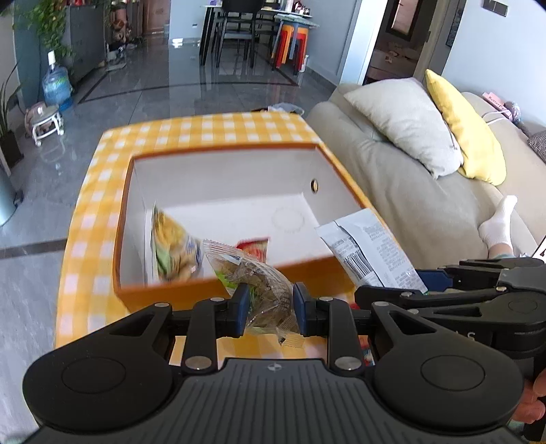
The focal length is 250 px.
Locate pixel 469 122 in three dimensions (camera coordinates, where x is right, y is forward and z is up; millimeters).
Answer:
(686, 647, 377)

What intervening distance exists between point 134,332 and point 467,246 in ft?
2.140

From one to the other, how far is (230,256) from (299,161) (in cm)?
30.7

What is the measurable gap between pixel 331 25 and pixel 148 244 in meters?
2.692

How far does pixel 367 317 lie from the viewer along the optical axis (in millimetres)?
94

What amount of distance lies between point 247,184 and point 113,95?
2.126 m

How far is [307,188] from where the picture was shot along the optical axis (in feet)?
1.497

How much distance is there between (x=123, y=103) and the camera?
155.0 centimetres

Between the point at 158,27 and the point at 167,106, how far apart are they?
422.7 centimetres

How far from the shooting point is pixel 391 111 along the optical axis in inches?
26.28

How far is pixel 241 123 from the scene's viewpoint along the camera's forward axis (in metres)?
0.633

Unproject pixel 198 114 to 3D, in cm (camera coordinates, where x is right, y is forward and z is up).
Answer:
(-50.3, 152.2, 75.4)

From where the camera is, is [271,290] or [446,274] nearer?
[271,290]

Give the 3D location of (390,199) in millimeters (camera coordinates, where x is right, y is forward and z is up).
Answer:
(307, 627, 78)

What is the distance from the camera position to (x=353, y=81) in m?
2.076

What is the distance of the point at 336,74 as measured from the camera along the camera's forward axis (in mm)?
2089

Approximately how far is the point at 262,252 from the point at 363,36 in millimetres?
2363

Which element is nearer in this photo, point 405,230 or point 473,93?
point 405,230

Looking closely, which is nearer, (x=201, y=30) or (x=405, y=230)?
(x=405, y=230)

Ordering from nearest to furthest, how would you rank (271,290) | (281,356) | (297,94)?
(271,290)
(281,356)
(297,94)

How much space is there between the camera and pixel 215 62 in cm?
246.3

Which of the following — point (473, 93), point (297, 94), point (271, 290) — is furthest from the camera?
point (297, 94)

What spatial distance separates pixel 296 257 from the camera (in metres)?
0.386
